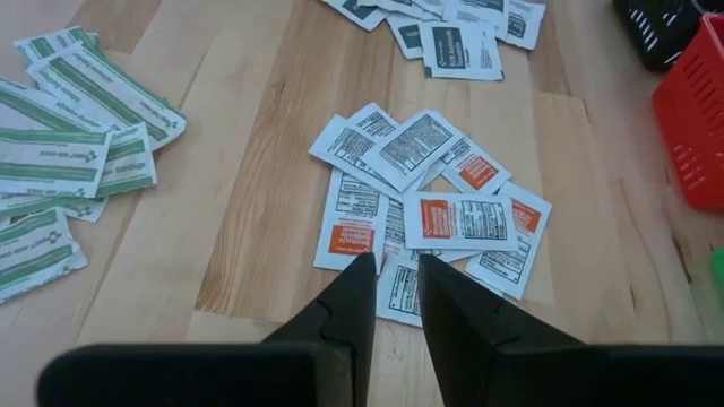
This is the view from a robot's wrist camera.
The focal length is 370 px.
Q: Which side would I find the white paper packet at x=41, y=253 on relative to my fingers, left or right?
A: left
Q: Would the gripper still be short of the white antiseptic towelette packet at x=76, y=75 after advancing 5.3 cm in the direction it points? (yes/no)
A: Yes
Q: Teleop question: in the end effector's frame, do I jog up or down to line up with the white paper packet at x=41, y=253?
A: down
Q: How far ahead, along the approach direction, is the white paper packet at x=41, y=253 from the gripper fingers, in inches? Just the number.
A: 2.1
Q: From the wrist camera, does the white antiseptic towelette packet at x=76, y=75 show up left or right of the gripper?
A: left
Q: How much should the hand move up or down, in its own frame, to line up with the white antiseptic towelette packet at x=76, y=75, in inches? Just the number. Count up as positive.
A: 2.0
